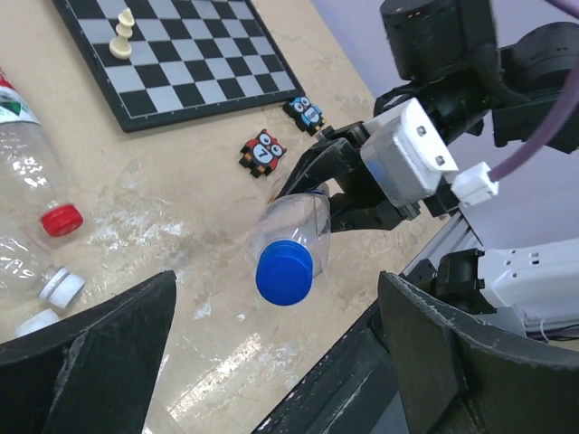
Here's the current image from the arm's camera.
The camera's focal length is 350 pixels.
With the camera turning rightward, would whatever is at the centre of the current view leave the shot later or earlier than the white cap at 65,285?
Options: later | earlier
Answer: later
To slide the white cap at 65,285 toward the centre of the photo, which side of it should you push on, right or left?
Options: right | left
Answer: left
Does `assert z(the white cap at 65,285) <= z(the blue cap at 284,275)` pass, with z the distance along the camera's optical axis?
Options: yes | no
Answer: no
